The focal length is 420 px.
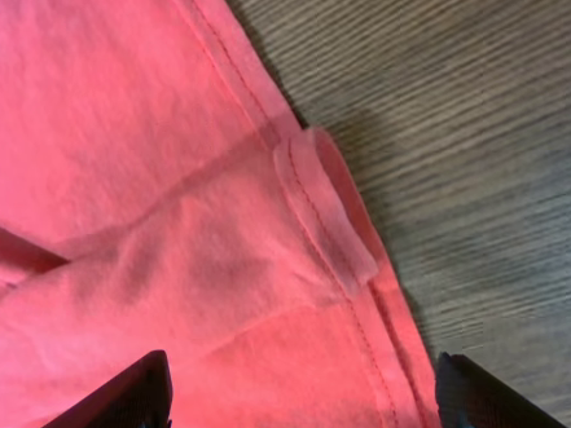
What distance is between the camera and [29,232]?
190 mm

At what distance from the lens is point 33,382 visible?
200 millimetres

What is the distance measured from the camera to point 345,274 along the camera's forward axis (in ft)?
0.459

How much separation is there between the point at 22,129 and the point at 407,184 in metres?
0.151

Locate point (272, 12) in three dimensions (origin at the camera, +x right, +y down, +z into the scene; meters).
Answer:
(-0.004, -0.066, 0.137)

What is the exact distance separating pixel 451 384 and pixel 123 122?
0.140 m

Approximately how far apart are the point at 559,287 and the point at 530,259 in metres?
0.013

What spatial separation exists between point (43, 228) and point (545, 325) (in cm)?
20.0

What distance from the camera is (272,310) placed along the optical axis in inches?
6.08

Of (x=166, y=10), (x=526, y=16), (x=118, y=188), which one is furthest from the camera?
(x=118, y=188)

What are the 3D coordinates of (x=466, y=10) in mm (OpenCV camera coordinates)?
(54, -60, 121)

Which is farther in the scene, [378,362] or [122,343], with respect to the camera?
[122,343]

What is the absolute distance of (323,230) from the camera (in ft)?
0.444

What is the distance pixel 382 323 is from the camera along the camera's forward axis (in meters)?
0.148

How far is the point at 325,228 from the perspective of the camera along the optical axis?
135 millimetres

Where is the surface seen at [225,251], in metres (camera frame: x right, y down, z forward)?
(-0.021, 0.013, 0.151)

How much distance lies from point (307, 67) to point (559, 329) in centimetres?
12.0

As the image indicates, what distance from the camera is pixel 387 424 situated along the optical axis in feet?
0.519

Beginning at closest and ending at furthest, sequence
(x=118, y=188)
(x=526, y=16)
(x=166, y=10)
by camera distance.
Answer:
(x=526, y=16) → (x=166, y=10) → (x=118, y=188)

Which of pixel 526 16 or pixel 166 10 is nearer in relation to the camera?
pixel 526 16

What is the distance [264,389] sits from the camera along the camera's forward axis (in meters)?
0.171

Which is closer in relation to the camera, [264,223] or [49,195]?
[264,223]

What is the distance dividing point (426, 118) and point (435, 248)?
0.142ft
